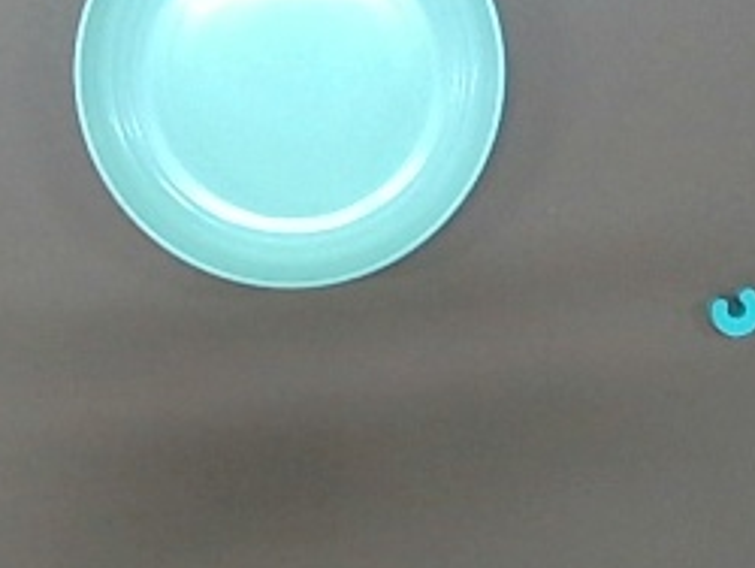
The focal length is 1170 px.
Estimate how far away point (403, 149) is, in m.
0.55
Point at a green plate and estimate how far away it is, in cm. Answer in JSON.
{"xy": [291, 34], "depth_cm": 55.0}
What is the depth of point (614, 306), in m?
0.57
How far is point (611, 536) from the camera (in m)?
0.58
